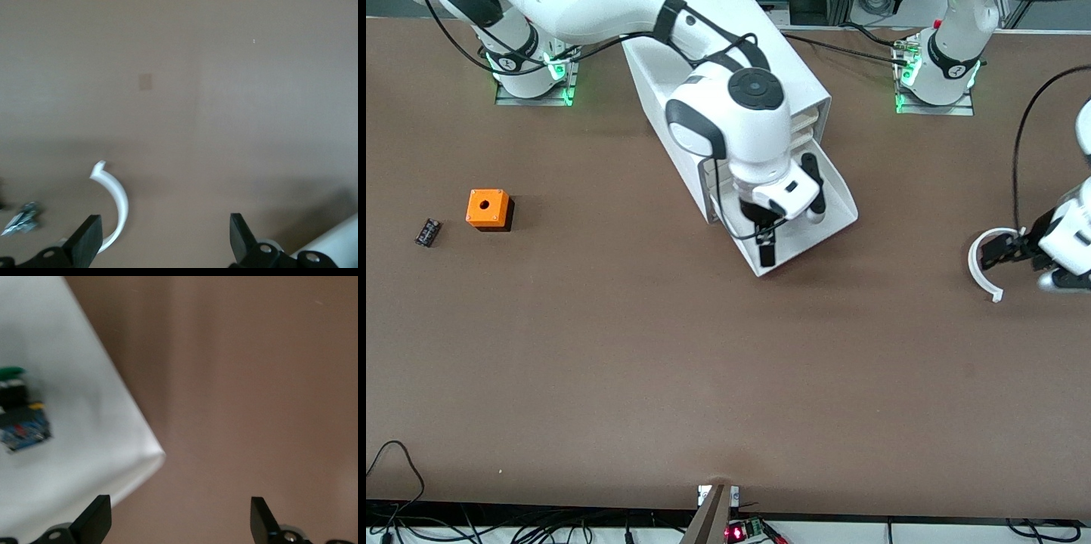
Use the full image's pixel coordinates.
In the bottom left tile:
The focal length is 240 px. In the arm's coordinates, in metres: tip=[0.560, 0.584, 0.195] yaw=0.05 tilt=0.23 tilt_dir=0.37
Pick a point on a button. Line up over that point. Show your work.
Button: at (12, 381)
Where the gripper would land: (162, 450)
Offset right in the picture ≈ -0.158 m
Offset up in the picture ≈ 0.095 m
Picture right, in the arm's axes = (cos(yaw), sin(yaw)) = (cos(0.05), sin(0.05)) = (0.999, 0.050)
Picture up, in the arm's axes = (-sin(yaw), cos(yaw)) = (-0.050, 0.999)
Move = offset right * picture right + offset up * picture up = -0.158 * (0.999, 0.050) + 0.095 * (-0.050, 0.999) = (-0.163, 0.087) m
Goal = tip + move = (0.560, 0.584) + (-0.163, 0.087) = (0.397, 0.671) m
Length of the move = sqrt((-0.163)^2 + 0.087^2) = 0.185 m
Lined up before moving (within 0.02 m)? 0.185 >= 0.02, so no
